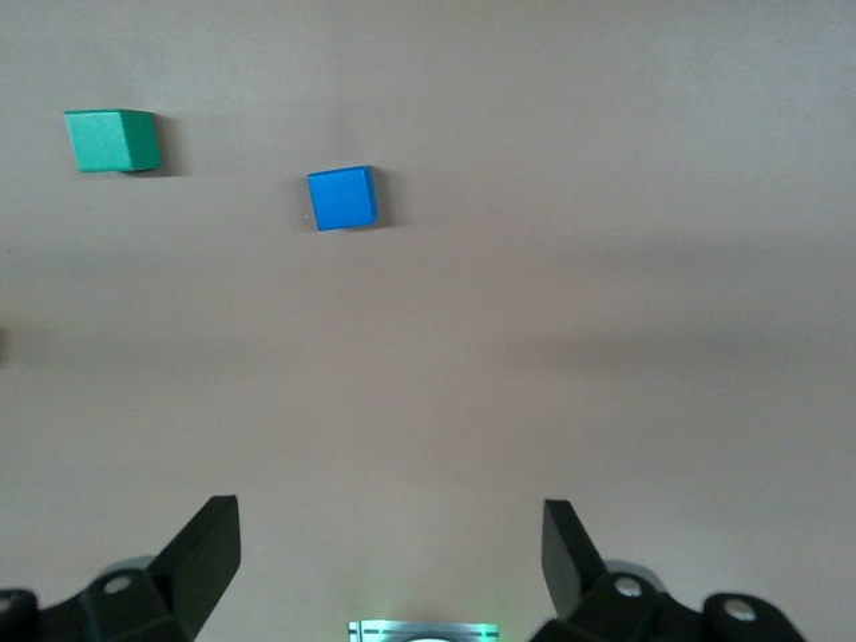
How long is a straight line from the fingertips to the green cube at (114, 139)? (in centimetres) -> 43.2 cm
